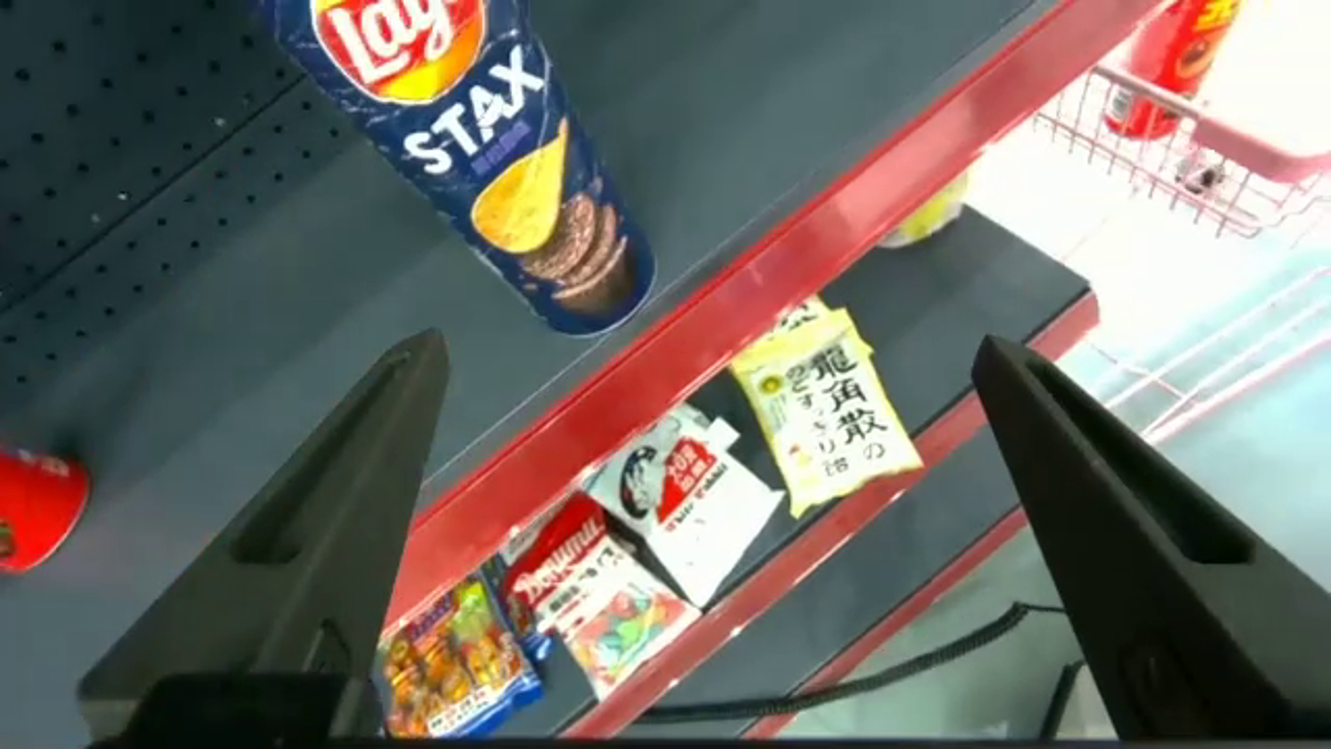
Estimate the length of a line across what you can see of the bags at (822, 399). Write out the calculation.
True span ≈ 12.7 cm
Opposite edges: (760, 427), (878, 376)
Span in pixels = √((878 − 760)² + (427 − 376)²) = 129 px
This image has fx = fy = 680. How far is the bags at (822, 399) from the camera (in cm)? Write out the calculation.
Depth = focal length × true span ÷ span in pixels = 680 × 12.7 ÷ 129 = 66.9 cm
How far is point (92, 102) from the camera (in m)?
0.389
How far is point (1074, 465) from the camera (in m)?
0.097
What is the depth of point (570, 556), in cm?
67.1
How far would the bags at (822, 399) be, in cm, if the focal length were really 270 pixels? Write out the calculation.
Depth = focal length × true span ÷ span in pixels = 270 × 12.7 ÷ 129 = 26.6 cm
